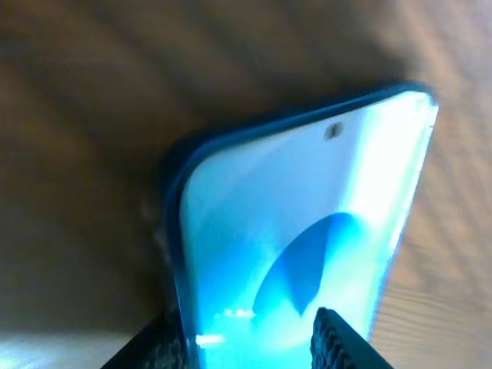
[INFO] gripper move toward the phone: 1.1 centimetres right; 3.4 centimetres up; 1.1 centimetres forward.
